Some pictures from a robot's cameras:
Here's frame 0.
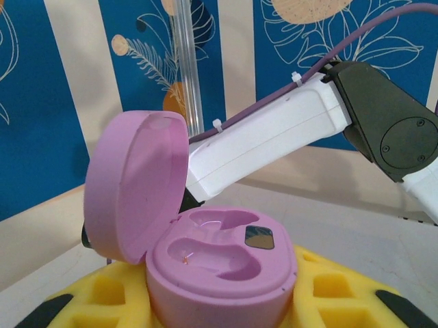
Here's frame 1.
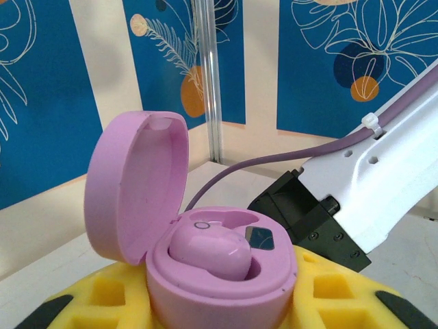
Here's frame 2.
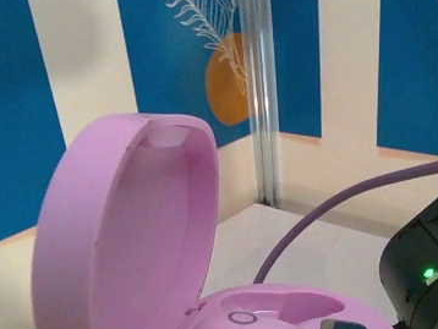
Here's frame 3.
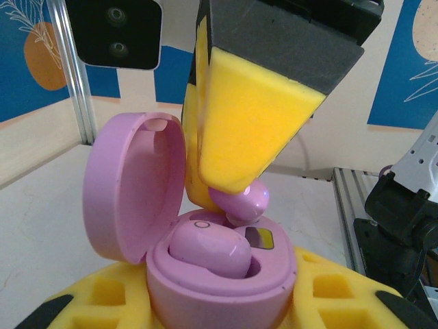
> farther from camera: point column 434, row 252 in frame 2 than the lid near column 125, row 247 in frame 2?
Yes.
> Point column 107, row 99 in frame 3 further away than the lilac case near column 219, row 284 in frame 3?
Yes.
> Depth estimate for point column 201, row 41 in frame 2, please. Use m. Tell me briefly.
About 0.824 m.
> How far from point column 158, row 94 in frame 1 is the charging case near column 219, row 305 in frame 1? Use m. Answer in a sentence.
It's about 0.752 m.
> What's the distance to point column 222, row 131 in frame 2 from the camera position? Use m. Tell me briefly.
Depth: 0.891 m.
